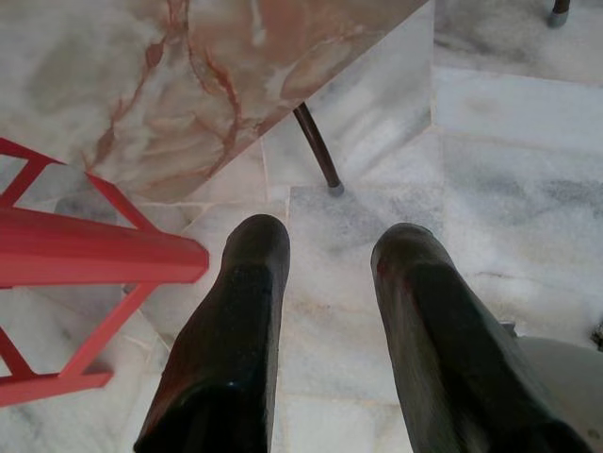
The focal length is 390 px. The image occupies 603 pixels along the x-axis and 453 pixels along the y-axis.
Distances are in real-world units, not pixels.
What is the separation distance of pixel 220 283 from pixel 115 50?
0.877 ft

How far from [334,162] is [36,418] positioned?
2.499 feet

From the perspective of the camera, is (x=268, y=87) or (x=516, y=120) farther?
(x=516, y=120)

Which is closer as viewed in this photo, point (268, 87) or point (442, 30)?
point (268, 87)

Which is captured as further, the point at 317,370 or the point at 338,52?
the point at 317,370

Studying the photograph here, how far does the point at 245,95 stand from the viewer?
39.0 centimetres

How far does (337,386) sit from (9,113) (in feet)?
1.862

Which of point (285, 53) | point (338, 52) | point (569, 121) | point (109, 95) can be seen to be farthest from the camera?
point (569, 121)

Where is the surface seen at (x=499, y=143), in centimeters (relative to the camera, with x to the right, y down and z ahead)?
(33.0, -14.4, 64.3)

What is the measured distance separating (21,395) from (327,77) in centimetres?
61.7

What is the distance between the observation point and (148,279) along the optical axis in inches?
22.88

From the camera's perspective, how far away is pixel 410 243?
0.294 ft

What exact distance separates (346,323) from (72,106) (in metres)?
0.504

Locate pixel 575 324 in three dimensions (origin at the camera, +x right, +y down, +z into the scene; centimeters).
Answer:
(41.7, 14.8, 58.5)

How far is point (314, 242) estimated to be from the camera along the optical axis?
0.676 m

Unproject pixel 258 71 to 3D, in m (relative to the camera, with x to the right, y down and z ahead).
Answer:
(-0.047, -0.155, 0.373)

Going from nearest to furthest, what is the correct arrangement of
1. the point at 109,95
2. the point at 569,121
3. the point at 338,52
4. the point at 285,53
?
1. the point at 109,95
2. the point at 285,53
3. the point at 338,52
4. the point at 569,121

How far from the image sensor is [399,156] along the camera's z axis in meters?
0.670

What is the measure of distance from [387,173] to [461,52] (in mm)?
257

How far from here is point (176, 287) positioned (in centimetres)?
71.4

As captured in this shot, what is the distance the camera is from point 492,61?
2.177 ft

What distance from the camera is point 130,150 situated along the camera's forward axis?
353 millimetres

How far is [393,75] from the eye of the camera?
692 mm
